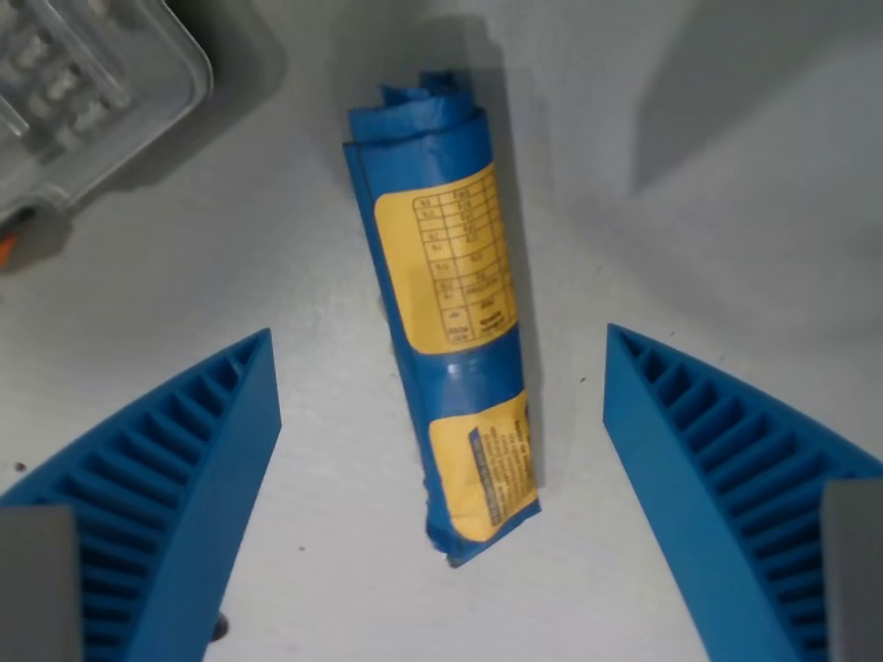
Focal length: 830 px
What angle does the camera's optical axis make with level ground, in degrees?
65°.
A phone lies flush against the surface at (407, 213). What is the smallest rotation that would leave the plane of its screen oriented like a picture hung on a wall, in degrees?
71°.
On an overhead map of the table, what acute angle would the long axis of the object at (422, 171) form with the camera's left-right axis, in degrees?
80°.
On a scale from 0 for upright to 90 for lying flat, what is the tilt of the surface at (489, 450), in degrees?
78°.
